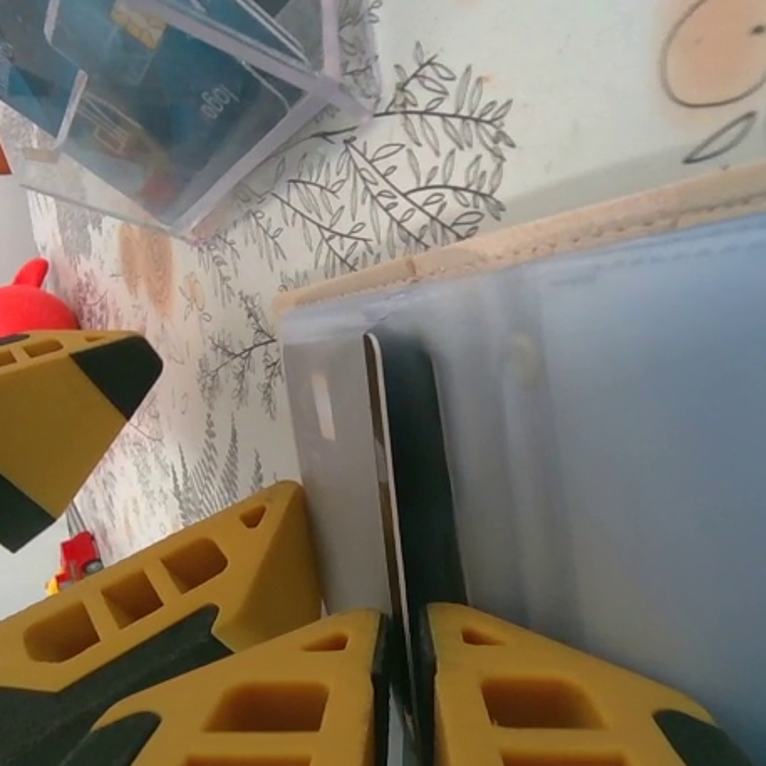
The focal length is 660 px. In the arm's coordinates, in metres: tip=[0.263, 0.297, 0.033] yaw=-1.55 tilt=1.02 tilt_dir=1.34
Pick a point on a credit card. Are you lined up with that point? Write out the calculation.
Credit card: at (409, 483)
Where the gripper would land if it went straight down: (410, 636)
Offset right in the image ≈ -0.009 m
Offset up in the image ≈ 0.019 m
Image right, in the arm's axes = (cos(yaw), sin(yaw)) = (cos(-1.55), sin(-1.55)) = (0.021, -1.000)
Image up, in the arm's axes = (-sin(yaw), cos(yaw)) = (1.000, 0.021)
Move = offset right × image right + offset up × image up = -0.009 × (0.021, -1.000) + 0.019 × (1.000, 0.021) = (0.019, 0.009) m
Goal = tip + move = (0.263, 0.297) + (0.019, 0.009) = (0.282, 0.306) m
Distance to move = √(0.019² + 0.009²) = 0.021 m
Lined up (within 0.02 m)? 0.021 ≥ 0.02, so no
